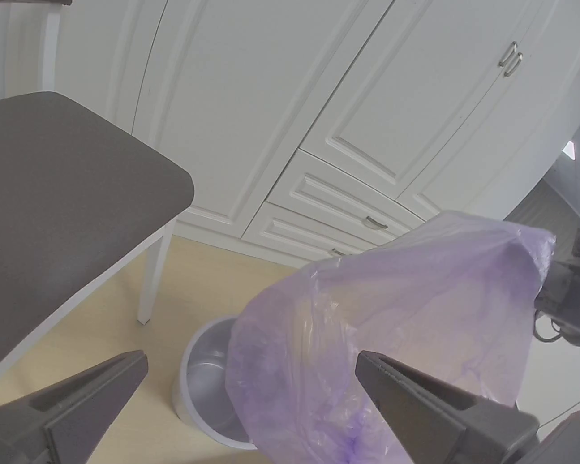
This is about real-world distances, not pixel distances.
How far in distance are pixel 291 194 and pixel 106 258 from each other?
0.560m

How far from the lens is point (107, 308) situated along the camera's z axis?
17.32 inches

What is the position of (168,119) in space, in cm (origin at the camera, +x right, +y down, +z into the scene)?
(-27.2, -26.4, 45.8)

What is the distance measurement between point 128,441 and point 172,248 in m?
0.555

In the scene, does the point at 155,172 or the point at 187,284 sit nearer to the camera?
the point at 155,172

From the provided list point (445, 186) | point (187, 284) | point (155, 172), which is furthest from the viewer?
point (445, 186)

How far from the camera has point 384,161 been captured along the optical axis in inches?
25.60

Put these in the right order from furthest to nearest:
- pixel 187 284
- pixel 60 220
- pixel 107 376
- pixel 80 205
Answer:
pixel 187 284 > pixel 80 205 > pixel 60 220 > pixel 107 376

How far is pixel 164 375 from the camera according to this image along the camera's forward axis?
0.425 metres

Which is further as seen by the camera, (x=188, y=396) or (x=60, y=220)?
(x=188, y=396)

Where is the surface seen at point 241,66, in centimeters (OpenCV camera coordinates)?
(-8.9, -34.7, 41.6)

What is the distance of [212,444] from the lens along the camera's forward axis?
376mm

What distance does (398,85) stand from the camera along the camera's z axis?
19.57 inches

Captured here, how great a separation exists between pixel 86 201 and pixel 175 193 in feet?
0.317

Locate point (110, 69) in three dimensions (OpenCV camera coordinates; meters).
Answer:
(-0.363, -0.358, 0.340)

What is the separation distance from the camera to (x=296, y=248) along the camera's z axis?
85.7 cm

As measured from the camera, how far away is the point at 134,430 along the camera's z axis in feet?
1.013

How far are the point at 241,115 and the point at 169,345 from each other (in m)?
0.579

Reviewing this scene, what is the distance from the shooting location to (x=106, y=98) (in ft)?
1.243

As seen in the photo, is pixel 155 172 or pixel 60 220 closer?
pixel 60 220

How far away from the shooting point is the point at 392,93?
51.0 centimetres

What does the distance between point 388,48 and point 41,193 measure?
656 mm

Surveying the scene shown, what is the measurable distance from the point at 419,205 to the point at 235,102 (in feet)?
2.296
